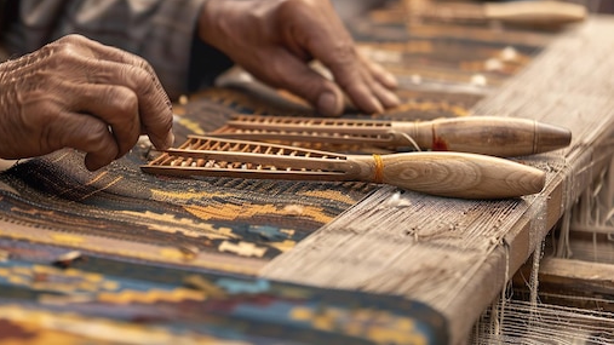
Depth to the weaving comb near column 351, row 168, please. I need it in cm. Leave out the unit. 97.6
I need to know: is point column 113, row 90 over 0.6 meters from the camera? Yes
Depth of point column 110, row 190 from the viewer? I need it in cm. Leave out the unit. 96.3
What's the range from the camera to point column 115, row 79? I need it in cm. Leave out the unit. 93.4
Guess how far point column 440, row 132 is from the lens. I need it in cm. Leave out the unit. 105.3
